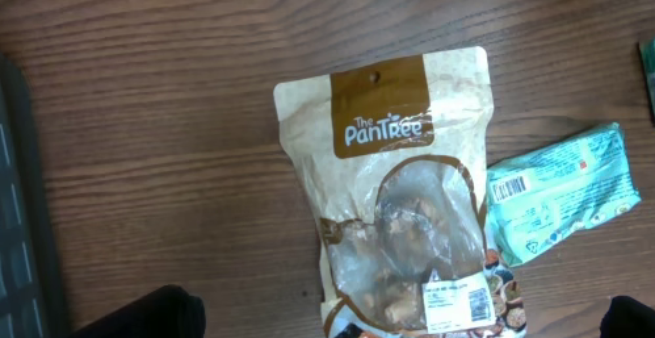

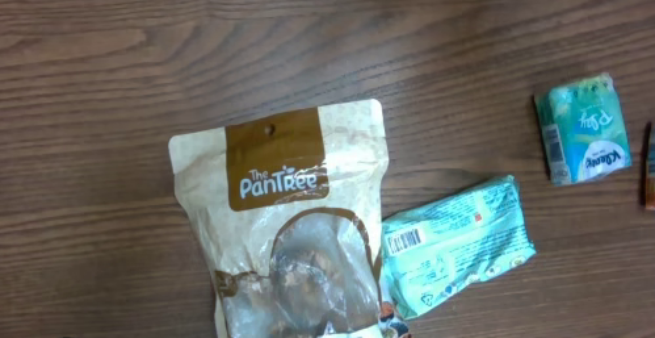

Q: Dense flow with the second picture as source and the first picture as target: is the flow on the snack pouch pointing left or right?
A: Right.
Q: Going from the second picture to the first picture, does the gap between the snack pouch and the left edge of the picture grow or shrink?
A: Grow.
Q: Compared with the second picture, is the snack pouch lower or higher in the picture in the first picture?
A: Higher.
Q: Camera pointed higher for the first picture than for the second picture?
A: No.
